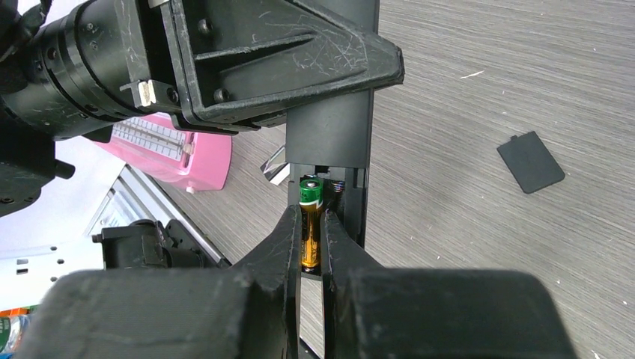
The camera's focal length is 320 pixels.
With respect to the gripper tips, the lateral displacement of the pink box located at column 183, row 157 is 20 cm left.
The pink box lies ahead of the gripper tips, along the gripper axis, by 24 cm.
